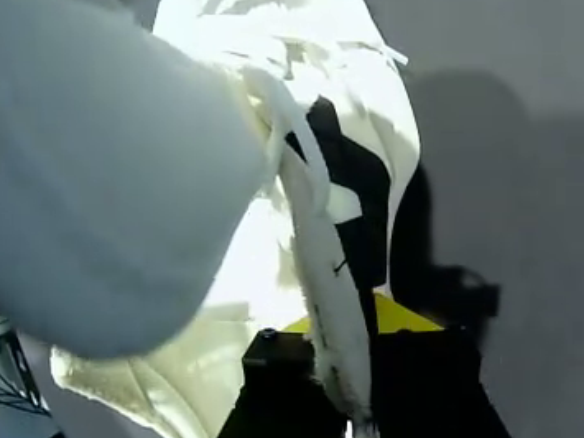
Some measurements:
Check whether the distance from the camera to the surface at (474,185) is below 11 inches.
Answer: Yes
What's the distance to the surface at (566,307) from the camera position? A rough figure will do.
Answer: Approx. 5 inches
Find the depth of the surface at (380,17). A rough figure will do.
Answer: Approx. 6 inches
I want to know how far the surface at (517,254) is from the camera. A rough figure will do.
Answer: Approx. 6 inches
